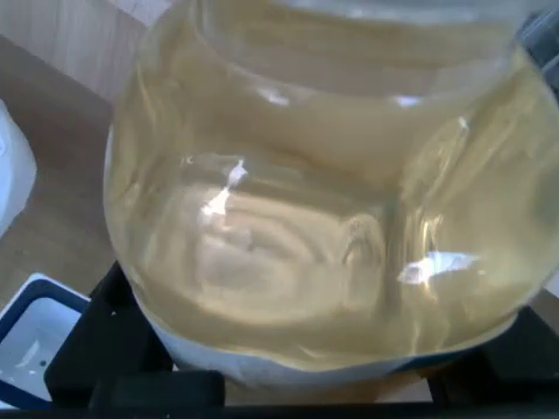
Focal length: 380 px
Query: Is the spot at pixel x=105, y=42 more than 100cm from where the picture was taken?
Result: no
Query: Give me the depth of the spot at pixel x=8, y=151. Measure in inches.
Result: Depth: 12.7in.
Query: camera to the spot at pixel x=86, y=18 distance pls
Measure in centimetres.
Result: The spot at pixel x=86, y=18 sits about 46.7cm away.
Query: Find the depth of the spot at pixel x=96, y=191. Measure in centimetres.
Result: The spot at pixel x=96, y=191 sits about 46.5cm away.
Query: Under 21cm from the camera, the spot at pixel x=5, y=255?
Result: no
